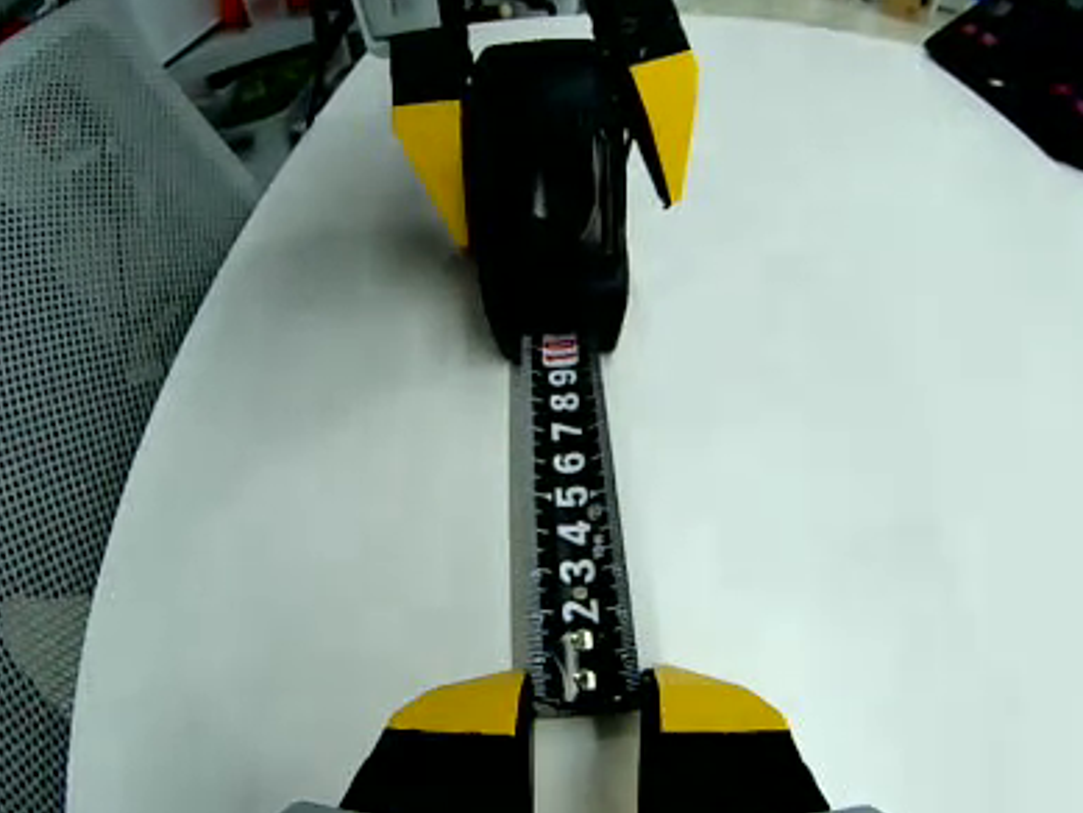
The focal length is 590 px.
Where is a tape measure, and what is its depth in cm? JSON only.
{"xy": [577, 638], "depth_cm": 12.1}
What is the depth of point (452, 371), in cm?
18.9
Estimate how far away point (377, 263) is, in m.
0.23
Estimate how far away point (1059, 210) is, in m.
0.27
